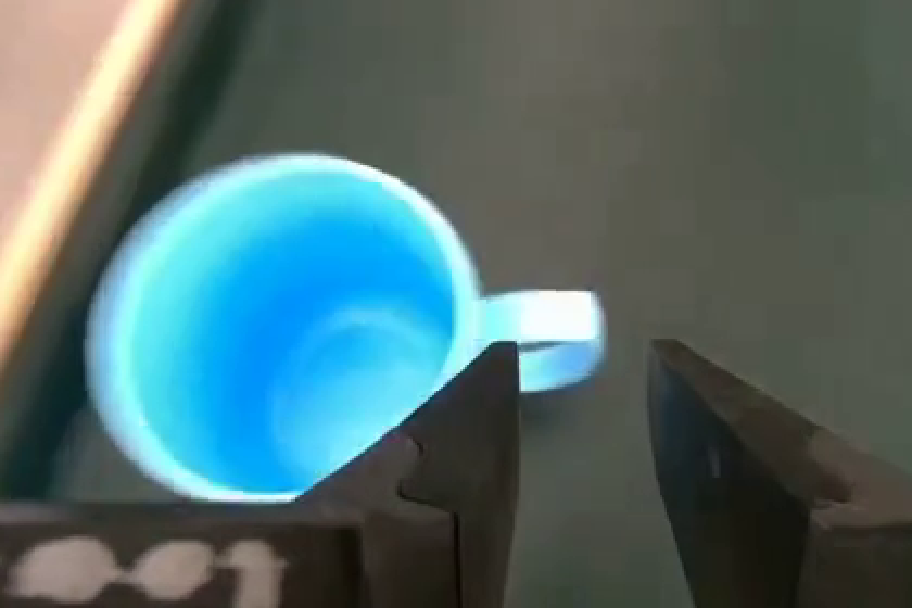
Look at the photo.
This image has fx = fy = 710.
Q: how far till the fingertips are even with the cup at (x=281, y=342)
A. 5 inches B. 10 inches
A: A
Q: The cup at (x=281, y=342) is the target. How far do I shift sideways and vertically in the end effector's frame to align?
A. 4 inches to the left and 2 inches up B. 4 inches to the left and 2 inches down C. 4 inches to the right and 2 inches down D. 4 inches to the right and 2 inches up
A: B
